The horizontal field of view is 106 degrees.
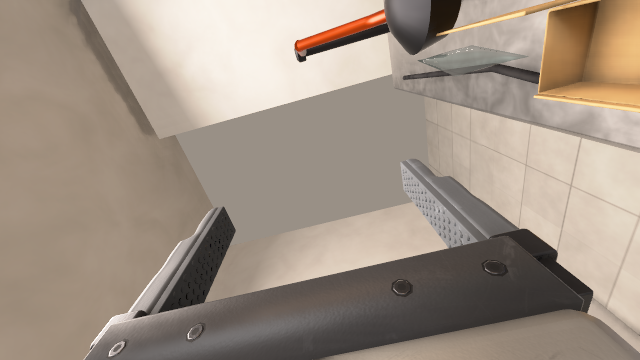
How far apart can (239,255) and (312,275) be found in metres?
0.906

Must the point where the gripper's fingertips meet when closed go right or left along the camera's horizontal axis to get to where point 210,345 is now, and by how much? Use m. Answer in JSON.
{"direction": "left", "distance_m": 0.021}

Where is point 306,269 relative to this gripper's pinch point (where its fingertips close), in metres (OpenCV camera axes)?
(-0.112, 0.756, 1.925)

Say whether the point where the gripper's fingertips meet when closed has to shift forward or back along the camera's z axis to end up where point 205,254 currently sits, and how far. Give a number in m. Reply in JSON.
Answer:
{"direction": "back", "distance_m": 0.032}

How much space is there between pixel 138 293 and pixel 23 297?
59.2 centimetres

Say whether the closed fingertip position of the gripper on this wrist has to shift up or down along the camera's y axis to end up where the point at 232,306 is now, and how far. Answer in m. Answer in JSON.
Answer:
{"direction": "down", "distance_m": 0.022}

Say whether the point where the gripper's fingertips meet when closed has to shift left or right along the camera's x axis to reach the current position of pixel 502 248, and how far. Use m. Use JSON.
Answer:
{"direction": "right", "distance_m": 0.047}

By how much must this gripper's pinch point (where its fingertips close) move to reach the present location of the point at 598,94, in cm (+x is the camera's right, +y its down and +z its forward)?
(31.7, -10.7, 12.0)

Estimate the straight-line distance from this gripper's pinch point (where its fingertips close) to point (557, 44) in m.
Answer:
0.383

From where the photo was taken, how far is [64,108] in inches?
55.88

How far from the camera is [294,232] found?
2.596 metres

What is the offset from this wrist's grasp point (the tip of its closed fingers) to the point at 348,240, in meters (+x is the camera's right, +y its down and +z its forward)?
(0.270, 0.555, 2.113)

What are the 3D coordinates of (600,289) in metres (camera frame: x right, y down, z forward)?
(1.487, 0.580, 1.284)

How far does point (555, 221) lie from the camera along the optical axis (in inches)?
57.34

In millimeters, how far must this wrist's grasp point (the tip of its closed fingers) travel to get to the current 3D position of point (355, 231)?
2282

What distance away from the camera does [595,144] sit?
1131 millimetres

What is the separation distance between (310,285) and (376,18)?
414 mm

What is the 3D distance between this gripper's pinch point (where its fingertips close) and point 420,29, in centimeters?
25.9

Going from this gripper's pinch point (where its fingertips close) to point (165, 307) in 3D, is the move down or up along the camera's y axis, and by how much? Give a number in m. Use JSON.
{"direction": "down", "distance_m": 0.036}

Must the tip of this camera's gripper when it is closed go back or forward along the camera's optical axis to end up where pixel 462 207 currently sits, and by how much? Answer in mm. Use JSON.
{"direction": "back", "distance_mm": 60}
